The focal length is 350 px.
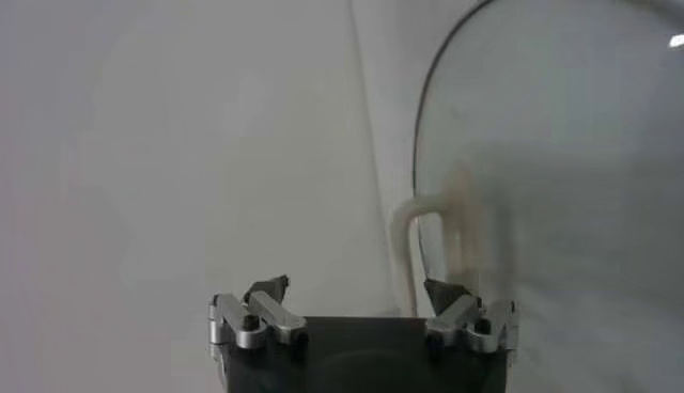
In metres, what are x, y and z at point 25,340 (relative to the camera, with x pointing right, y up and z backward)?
(-0.423, -0.189, -0.463)

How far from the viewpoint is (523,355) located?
0.672 ft

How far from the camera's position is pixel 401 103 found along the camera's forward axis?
0.345 meters

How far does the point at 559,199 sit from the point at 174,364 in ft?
1.777

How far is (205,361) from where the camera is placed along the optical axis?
0.508 m

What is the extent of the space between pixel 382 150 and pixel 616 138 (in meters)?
0.334

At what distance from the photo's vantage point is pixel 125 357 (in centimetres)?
48.9

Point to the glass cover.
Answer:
(556, 160)

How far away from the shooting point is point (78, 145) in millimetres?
434

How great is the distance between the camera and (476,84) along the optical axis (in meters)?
0.202

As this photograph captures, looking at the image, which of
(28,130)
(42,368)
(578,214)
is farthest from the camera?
(42,368)

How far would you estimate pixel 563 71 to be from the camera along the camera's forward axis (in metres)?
0.139

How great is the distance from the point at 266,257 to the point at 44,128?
1.035 ft

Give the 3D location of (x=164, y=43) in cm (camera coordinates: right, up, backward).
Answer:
(-22.1, 19.1, -42.9)

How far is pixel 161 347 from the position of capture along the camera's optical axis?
0.495 meters

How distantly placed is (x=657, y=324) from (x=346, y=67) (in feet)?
1.381

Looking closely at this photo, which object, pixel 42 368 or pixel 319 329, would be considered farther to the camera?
pixel 42 368

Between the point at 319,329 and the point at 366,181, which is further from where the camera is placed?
the point at 366,181
